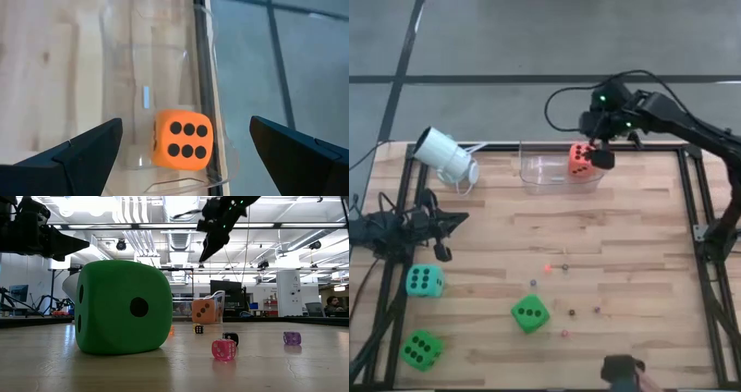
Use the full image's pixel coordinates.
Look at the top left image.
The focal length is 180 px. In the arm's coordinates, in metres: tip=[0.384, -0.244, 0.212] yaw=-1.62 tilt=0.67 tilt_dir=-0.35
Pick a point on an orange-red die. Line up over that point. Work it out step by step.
Orange-red die: at (181, 144)
Spot straight below the gripper: (157, 138)
Error right in the image ≈ 0.030 m
Error up in the image ≈ -0.008 m
Image right, in the arm's axes = (cos(yaw), sin(yaw)) = (cos(-1.62), sin(-1.62)) = (-0.049, -0.999)
Image up, in the arm's axes = (-sin(yaw), cos(yaw)) = (0.999, -0.049)
Move = error right × image right + error up × image up = 0.030 × (-0.049, -0.999) + (-0.008) × (0.999, -0.049) = (-0.009, -0.030) m
New position = tip + move = (0.384, -0.244) + (-0.009, -0.030) = (0.375, -0.274) m
Length of the move = √((-0.009)² + (-0.030)²) = 0.031 m
Lined up before the move (within 0.02 m)? 0.031 ≥ 0.02, so no
